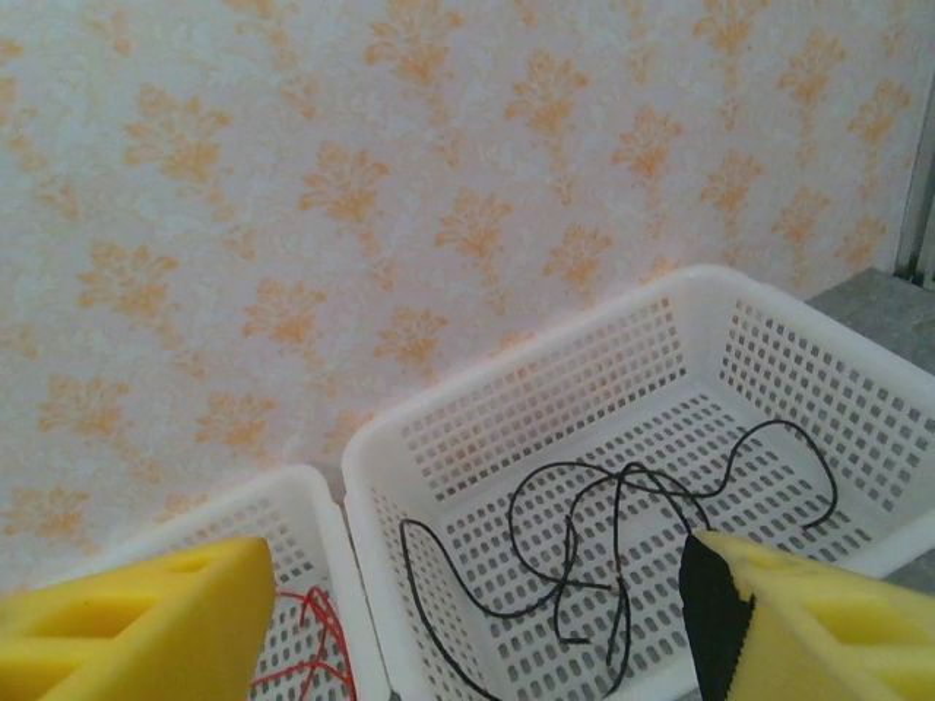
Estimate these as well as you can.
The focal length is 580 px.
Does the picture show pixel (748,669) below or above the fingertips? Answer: below
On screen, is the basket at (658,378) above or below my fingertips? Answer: above
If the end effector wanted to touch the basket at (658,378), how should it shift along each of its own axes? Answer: 16.7 cm right, then 17.0 cm down, then 37.9 cm forward
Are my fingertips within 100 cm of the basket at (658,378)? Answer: yes
